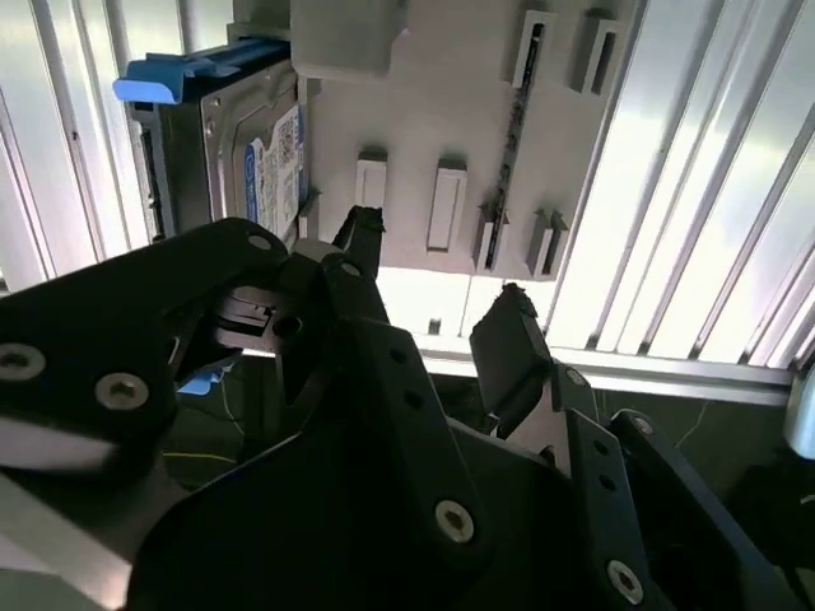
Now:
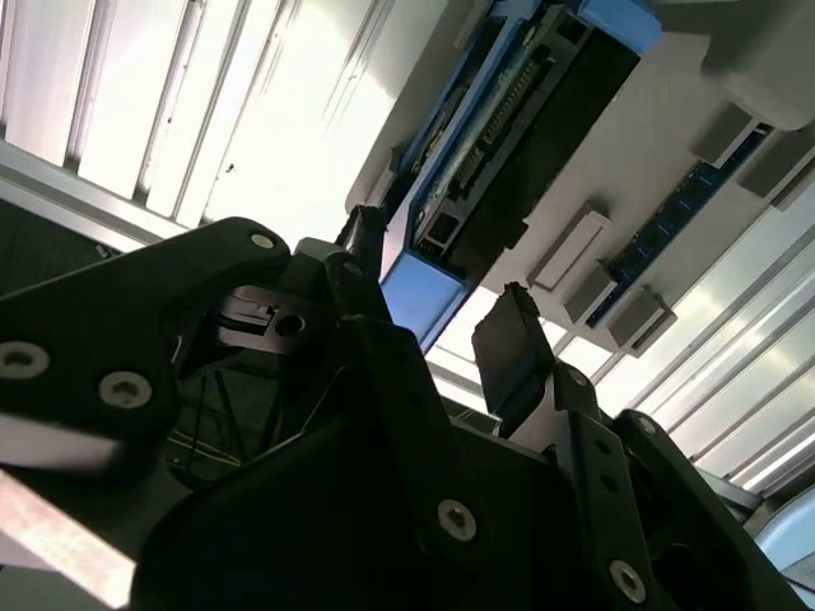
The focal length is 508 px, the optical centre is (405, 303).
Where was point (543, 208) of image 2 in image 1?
[404, 179]
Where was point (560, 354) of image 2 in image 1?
hidden
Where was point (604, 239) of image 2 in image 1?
[475, 187]
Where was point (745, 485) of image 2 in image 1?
[769, 362]
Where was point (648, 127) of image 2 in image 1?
[454, 77]
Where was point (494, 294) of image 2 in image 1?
[411, 269]
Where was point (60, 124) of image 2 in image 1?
[38, 265]
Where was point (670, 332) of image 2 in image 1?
[595, 243]
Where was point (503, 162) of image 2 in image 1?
[171, 206]
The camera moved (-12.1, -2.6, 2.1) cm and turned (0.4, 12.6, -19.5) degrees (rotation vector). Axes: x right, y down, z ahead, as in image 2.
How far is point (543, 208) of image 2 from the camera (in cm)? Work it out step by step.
Same point in image 1: (404, 179)
Lens distortion: small
With the camera's turn undone = (404, 179) rotated by (-0.4, -12.6, 19.5) degrees = (335, 169)
Disparity in x = 335 - 543 = -208 px
Pixels from centre = 335 - 405 = -70 px
Depth = (focal length * move right - pixels from centre * move ahead) / disparity = (508 * (-12.1) - (-70) * 2.1) / (-208) = (-6146.8 - (-147)) / (-208) = -5999.8 / (-208) = 28.8 cm
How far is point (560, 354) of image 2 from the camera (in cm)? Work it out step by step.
Same point in image 1: hidden, so can't triangulate
Depth ≈ 34.9 cm
